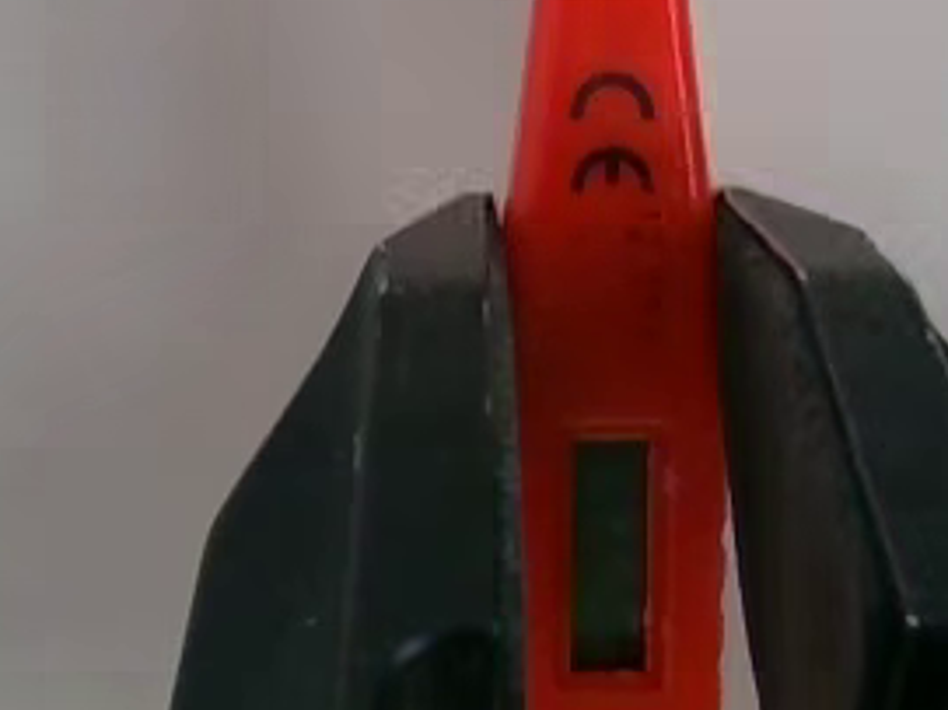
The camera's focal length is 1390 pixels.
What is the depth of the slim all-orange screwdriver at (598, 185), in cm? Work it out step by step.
Actual size ≈ 1.3 cm
Edges: (512, 186), (711, 184)
Size in the image = √((711 - 512)² + (186 - 184)²) = 199 px
Distance = focal length · actual size / size in the image = 1390 · 1.3 / 199 = 9.1 cm
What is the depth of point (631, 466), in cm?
9.1
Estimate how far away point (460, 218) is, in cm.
9.0
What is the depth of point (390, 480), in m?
0.067
